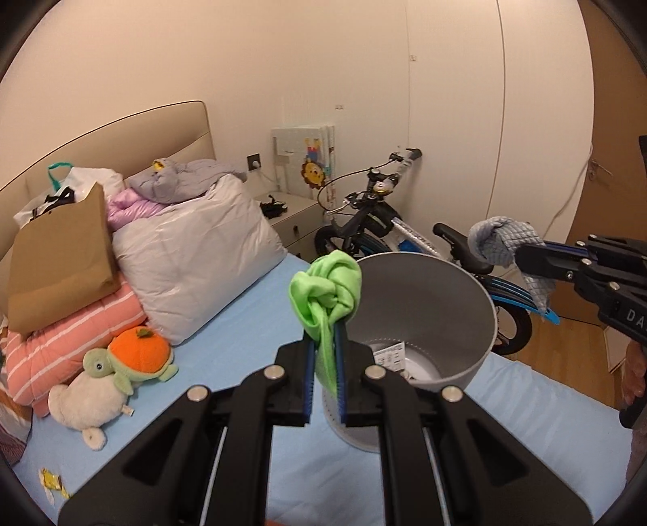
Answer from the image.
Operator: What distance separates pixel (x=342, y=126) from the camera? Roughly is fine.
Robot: 1135 millimetres
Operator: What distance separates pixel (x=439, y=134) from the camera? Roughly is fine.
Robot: 836 millimetres
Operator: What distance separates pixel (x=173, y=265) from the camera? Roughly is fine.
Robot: 521 millimetres
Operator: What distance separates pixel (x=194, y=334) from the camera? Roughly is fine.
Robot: 587 millimetres
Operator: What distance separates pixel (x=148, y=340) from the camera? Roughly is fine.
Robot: 460 millimetres
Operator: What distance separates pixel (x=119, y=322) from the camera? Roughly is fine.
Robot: 443 millimetres
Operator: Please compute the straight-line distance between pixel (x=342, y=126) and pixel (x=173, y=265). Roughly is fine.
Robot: 1040 millimetres
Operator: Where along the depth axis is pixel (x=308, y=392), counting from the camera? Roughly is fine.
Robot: 75 millimetres
